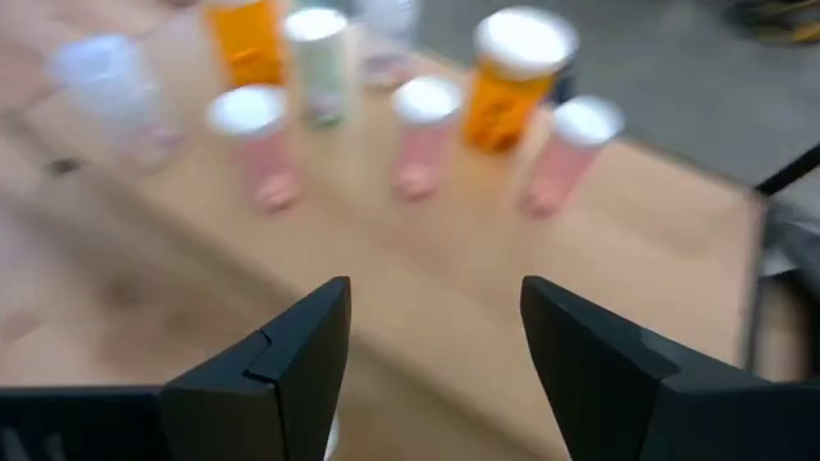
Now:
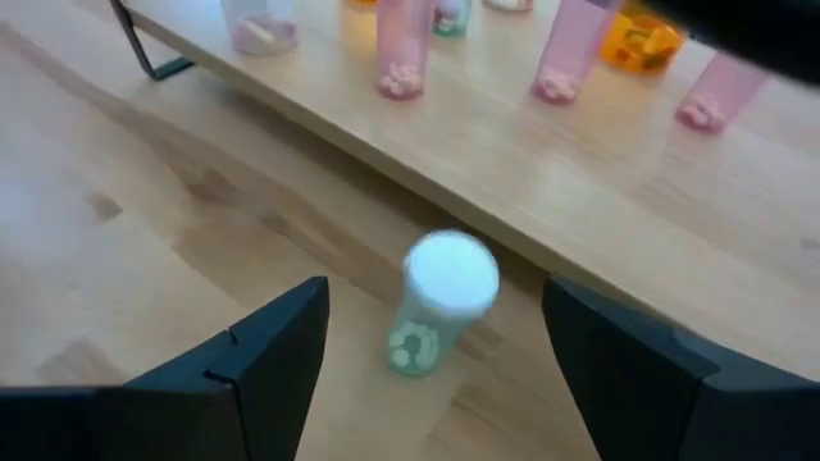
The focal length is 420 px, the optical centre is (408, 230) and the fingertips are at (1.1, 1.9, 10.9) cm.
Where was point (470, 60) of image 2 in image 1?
[345, 155]
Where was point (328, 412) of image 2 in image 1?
out of view
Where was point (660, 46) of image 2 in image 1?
[506, 132]
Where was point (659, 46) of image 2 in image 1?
[505, 132]
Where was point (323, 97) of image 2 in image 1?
[212, 214]
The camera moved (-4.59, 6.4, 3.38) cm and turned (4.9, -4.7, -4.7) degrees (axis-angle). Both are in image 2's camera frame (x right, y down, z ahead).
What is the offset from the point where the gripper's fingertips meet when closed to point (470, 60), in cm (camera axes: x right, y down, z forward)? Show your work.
Same point in image 1: (345, 155)
Lens distortion: small
Without the rotation = (345, 155) rotated by (-4.9, 4.7, 4.7) degrees = (385, 189)
Parallax in y = 189 - 60 = 129 px
Pixels from centre = 189 - 230 = -41 px
Depth = (focal length * move down - pixels from centre * move ahead) / parallax = (420 * 6.4 - (-41) * 3.38) / 129 = (2688 - (-138.58)) / 129 = 2826.58 / 129 = 21.9 cm
Right of the camera = (x - centre x) * depth / focal length = (470 - 408) * 21.9 / 420 = 3.2 cm
Down from the camera = (y - centre y) * depth / focal length = (60 - 230) * 21.9 / 420 = -8.9 cm
Offset = (right, down, depth) - fingertips = (3.2, -8.9, 21.9) - (1.1, 1.9, 10.9) = (2.1, -10.8, 11.0) cm
Is that point where the fingertips would close? no
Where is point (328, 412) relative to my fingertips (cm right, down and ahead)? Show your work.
Same point in image 1: out of view, so can't triangulate
Estimated depth ~ 15.3 cm
Right of the camera = (x - centre x) * depth / focal length = (328 - 408) * 15.3 / 420 = -2.9 cm
Down from the camera = (y - centre y) * depth / focal length = (412 - 230) * 15.3 / 420 = 6.6 cm
Offset = (right, down, depth) - fingertips = (-2.9, 6.6, 15.3) - (1.1, 1.9, 10.9) = (-4.0, 4.7, 4.4) cm
Is that point where the fingertips would close? no
